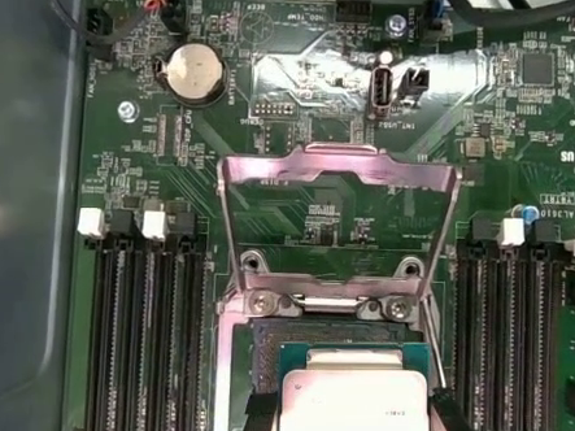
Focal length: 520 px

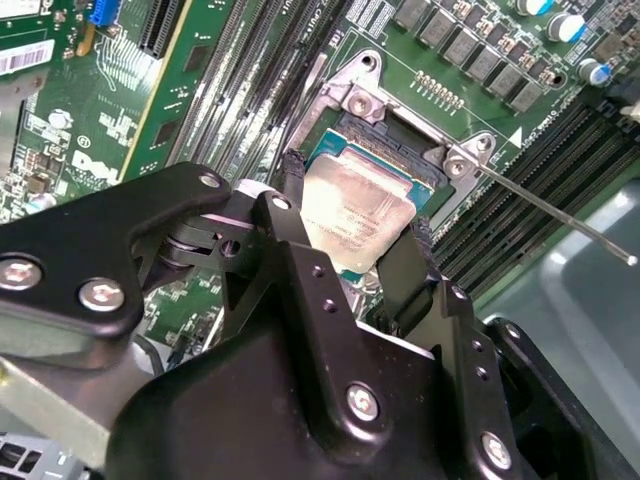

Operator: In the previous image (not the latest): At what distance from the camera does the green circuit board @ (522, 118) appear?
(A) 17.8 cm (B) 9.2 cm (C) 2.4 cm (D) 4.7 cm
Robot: A
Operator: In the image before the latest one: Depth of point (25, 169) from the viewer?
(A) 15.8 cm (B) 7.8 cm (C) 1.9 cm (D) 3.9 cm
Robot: A
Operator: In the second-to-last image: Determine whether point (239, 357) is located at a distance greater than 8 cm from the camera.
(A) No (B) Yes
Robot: B
